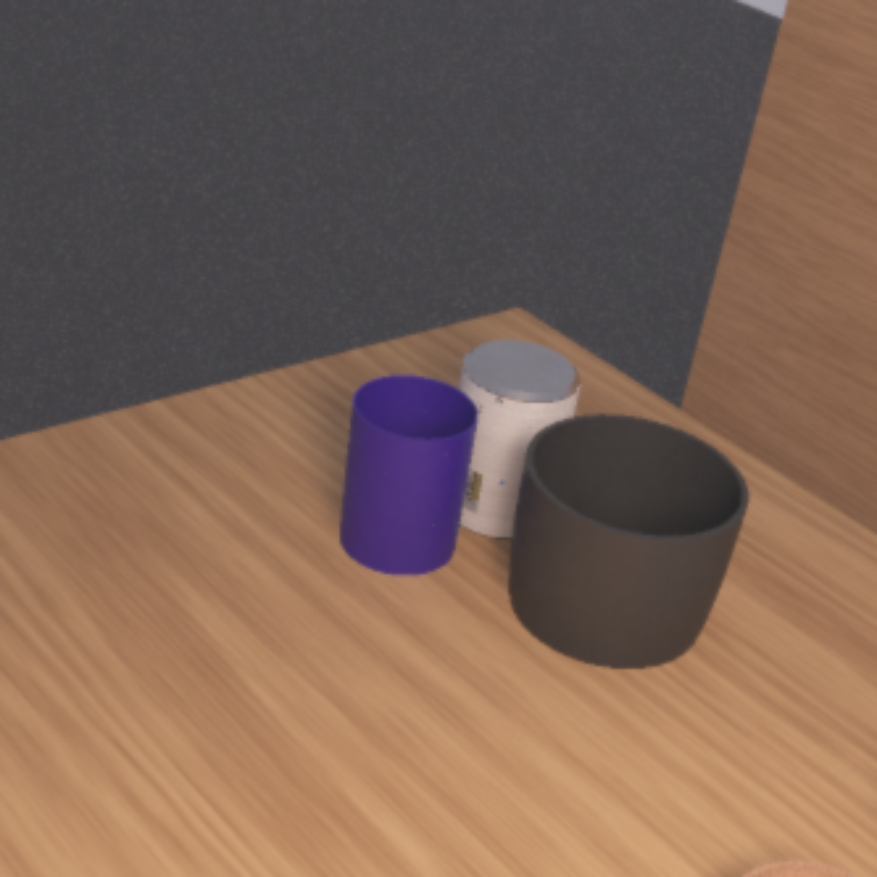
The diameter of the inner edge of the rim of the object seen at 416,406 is 7.2 cm.
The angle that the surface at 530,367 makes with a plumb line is 90 degrees.
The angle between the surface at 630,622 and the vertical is 4 degrees.
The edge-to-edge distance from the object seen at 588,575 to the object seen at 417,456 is 3.4 cm.
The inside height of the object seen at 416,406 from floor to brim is 9.0 cm.
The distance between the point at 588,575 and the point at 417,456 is 12.1 cm.
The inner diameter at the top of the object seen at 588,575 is 12.3 cm.
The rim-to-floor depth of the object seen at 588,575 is 9.5 cm.
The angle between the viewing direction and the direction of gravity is 59 degrees.
